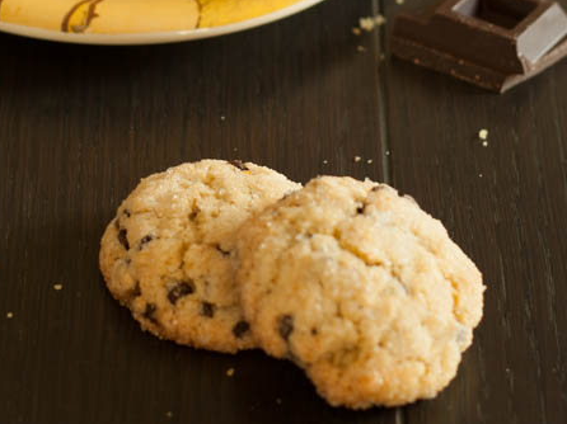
Give me the width of the chocolate chip cookie near column 359, row 291, please. Measure in m.
Answer:
~0.057 m
